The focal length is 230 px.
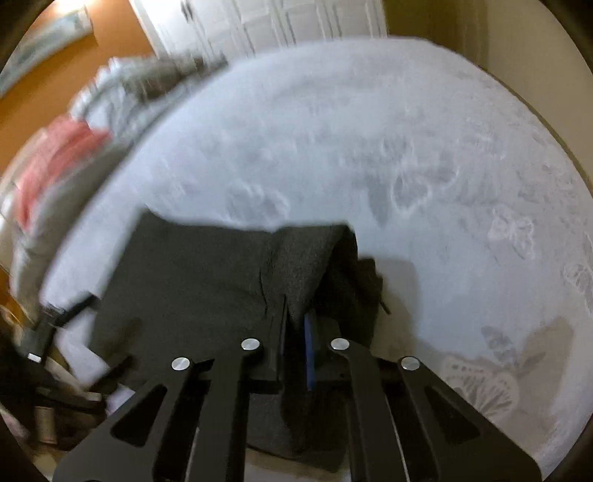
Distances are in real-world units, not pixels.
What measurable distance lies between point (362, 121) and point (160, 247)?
1.137ft

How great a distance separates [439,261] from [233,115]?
0.503m

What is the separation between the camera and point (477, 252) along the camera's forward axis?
16.5cm

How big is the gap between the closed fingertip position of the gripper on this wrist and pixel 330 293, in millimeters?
22

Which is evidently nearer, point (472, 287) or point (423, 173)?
point (472, 287)

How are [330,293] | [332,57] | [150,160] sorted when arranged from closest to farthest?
1. [330,293]
2. [150,160]
3. [332,57]

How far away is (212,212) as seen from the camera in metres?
0.280

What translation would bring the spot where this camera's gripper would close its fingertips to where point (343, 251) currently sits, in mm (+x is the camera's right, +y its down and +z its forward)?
(29, -30, 12)

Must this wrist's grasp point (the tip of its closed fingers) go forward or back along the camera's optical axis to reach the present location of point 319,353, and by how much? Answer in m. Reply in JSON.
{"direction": "back", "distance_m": 0.052}

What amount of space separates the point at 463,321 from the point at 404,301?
5.7 cm

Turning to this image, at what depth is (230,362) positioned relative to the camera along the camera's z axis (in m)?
0.069

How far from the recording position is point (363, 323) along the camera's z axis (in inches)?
5.71

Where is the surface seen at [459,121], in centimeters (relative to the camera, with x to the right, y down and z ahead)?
(28.0, -20.4, 27.4)

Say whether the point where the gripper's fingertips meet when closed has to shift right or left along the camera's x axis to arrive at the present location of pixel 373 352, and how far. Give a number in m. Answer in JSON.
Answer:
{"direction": "right", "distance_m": 0.058}

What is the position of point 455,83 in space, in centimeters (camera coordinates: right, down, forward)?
(40.3, -39.5, 36.3)

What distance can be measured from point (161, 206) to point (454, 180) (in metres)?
0.421

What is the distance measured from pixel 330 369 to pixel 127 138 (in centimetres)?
95.1

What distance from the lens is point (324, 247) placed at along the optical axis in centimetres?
13.1

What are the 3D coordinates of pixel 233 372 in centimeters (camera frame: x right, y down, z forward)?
(-2.0, 4.3, 6.4)

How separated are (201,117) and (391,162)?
53.1cm

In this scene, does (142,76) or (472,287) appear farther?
(142,76)

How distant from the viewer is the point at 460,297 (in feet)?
0.494

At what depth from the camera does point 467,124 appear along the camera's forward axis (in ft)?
0.874

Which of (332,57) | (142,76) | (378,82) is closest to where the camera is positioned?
(378,82)

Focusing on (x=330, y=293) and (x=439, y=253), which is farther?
(x=439, y=253)

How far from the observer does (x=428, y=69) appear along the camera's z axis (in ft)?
1.422

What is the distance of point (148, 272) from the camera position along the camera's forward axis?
0.757 ft
